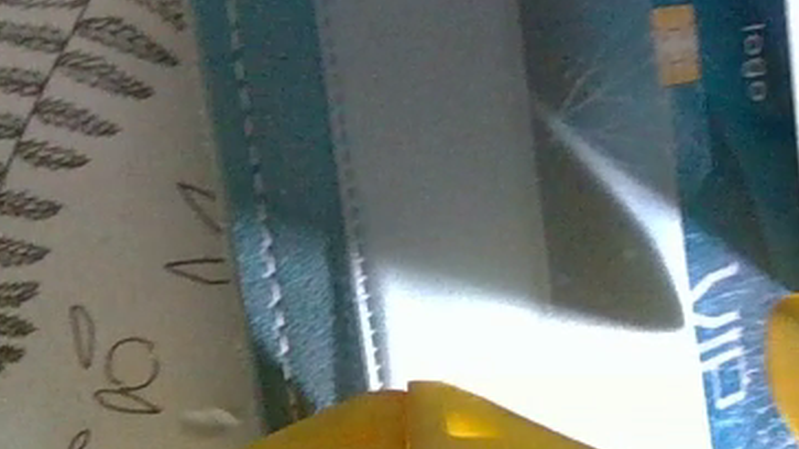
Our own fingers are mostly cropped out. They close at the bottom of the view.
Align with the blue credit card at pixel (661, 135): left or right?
right
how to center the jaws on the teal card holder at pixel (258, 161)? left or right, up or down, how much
1.7 cm left; 2.5 cm up
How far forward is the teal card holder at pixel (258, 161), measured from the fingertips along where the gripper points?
about 1.6 cm
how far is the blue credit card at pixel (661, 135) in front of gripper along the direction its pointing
about 3.8 cm
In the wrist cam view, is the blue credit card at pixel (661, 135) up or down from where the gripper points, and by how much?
1.7 cm up
